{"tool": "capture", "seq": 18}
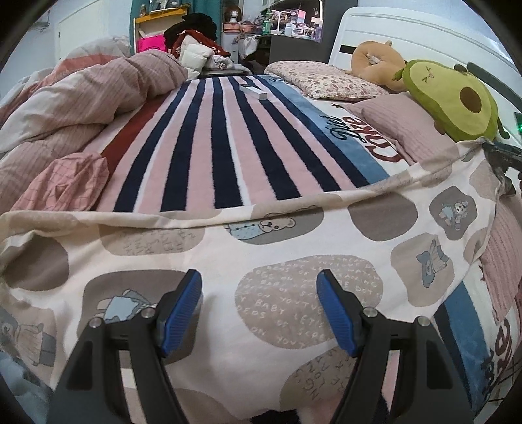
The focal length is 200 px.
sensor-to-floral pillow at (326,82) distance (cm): 56.2
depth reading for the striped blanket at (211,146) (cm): 32.2
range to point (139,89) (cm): 42.7
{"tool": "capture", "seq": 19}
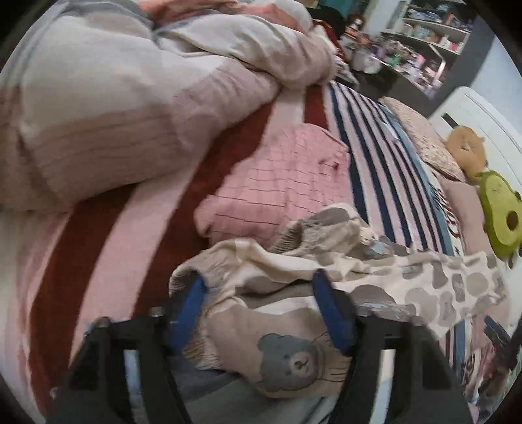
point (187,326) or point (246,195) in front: point (187,326)
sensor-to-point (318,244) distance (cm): 18.3
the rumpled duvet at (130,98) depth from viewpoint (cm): 11.8
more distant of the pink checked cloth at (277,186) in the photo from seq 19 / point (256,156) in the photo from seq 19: point (256,156) in the photo from seq 19
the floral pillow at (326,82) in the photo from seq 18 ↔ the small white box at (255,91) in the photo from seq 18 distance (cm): 26.8
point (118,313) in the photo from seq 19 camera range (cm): 13.9
